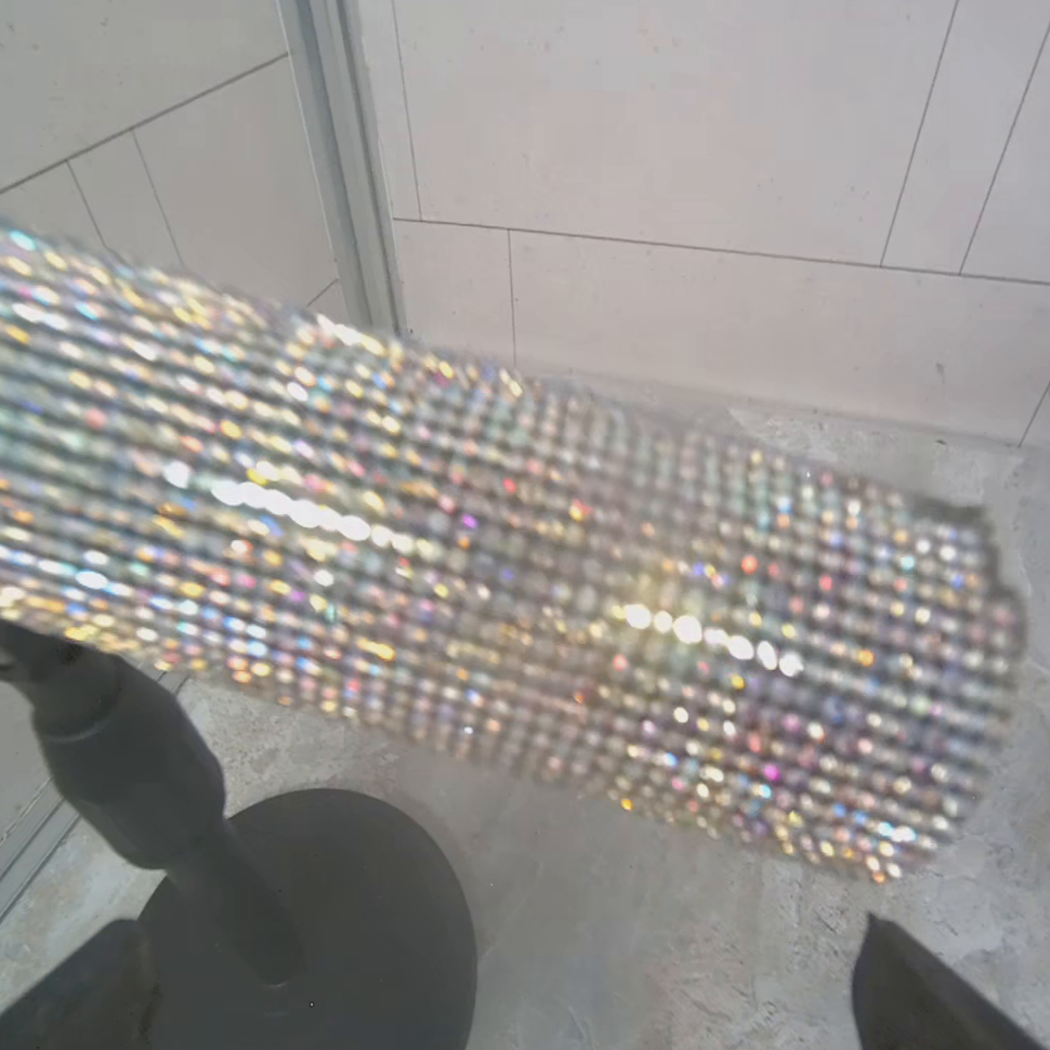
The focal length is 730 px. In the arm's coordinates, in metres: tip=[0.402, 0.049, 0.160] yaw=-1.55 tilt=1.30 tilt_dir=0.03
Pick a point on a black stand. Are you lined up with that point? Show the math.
Black stand: pixel (350, 916)
Where the gripper would land if lowered straight down: below the image
Offset right in the image ≈ -0.058 m
Offset up in the image ≈ 0.055 m
Image right, in the arm's axes = (cos(yaw), sin(yaw)) = (cos(-1.55), sin(-1.55)) = (0.021, -1.000)
Image up, in the arm's axes = (-sin(yaw), cos(yaw)) = (1.000, 0.021)
Move = offset right × image right + offset up × image up = -0.058 × (0.021, -1.000) + 0.055 × (1.000, 0.021) = (0.054, 0.059) m
Goal = tip + move = (0.402, 0.049) + (0.054, 0.059) = (0.456, 0.108) m
Length of the move = √(0.054² + 0.059²) = 0.080 m
Lined up (within 0.02 m)? 0.080 ≥ 0.02, so no
